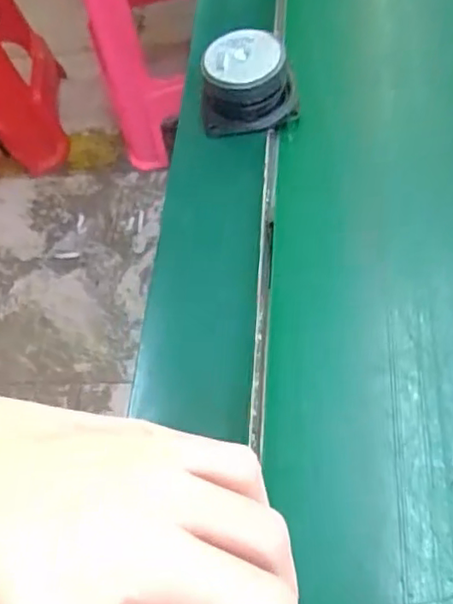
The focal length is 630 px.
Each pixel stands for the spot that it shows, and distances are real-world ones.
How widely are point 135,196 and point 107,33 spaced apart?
31.5cm

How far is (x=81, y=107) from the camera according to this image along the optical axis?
140.3cm

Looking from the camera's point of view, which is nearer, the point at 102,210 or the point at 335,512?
the point at 335,512

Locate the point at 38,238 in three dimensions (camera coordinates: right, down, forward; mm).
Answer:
(-376, -127, 1294)

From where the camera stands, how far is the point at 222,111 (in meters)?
0.325

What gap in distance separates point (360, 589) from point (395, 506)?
1.21 inches

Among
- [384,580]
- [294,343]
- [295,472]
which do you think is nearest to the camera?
[384,580]

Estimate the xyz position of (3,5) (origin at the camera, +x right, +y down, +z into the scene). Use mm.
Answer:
(-453, -606, 1313)

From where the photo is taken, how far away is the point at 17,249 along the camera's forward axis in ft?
4.237

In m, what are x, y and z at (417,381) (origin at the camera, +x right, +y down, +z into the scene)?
(0.076, 0.032, 0.248)

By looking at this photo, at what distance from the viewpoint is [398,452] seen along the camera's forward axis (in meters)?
0.236

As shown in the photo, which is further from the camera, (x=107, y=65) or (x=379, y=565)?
(x=107, y=65)

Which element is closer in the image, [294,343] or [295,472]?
[295,472]

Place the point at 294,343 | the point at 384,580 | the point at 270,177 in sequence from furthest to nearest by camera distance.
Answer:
the point at 270,177 > the point at 294,343 > the point at 384,580

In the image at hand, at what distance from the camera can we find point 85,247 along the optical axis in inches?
49.23

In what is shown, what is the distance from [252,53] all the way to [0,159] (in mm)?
1144

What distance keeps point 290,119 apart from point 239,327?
0.370ft

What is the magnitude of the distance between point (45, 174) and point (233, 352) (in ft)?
3.761

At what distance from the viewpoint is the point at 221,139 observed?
1.088ft

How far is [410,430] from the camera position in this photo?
23.8cm

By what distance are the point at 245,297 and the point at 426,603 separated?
15.4 centimetres

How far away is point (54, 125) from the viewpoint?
4.446 feet

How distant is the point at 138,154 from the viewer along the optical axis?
1.454 m
